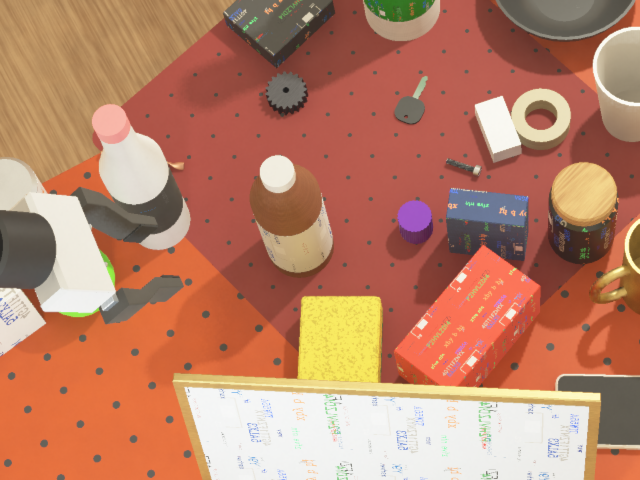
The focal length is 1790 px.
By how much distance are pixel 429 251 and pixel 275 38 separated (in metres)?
0.268

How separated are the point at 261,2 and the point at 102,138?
1.061 feet

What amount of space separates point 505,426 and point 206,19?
1.416 meters

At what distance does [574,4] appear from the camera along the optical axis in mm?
1785

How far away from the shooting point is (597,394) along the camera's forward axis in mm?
1418

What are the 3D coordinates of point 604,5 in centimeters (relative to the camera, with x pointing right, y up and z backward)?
(28.2, 23.3, -177.8)

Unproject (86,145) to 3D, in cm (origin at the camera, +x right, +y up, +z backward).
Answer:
(-35.1, 14.2, -269.4)

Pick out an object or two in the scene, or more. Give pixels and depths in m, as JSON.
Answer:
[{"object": "jar", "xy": [582, 213], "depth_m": 1.591}, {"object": "block", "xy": [498, 129], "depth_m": 1.724}]

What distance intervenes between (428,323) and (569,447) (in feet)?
0.627

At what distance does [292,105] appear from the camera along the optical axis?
1766 mm

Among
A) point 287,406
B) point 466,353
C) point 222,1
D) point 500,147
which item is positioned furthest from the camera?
point 222,1

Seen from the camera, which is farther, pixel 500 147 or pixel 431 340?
pixel 500 147

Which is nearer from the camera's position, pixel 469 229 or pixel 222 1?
pixel 469 229

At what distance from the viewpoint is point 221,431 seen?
152.2cm

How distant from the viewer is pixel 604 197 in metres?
1.594

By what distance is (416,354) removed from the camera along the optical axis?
1.596 metres

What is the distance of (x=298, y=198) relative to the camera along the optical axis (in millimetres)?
1581

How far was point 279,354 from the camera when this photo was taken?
5.536ft
